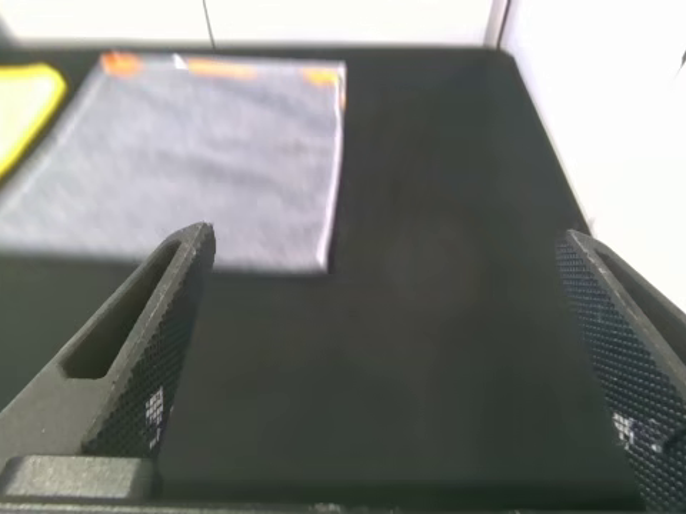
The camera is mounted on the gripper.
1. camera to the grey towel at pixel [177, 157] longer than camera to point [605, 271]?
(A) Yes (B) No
A
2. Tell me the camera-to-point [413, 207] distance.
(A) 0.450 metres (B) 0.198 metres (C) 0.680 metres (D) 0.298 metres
A
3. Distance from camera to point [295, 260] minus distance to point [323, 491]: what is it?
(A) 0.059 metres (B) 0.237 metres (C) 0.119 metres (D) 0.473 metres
C
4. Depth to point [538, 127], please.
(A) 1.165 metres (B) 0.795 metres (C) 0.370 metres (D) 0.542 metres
D
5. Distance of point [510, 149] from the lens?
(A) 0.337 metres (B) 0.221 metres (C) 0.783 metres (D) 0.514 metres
D
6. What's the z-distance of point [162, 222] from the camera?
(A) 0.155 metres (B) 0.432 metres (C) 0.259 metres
B
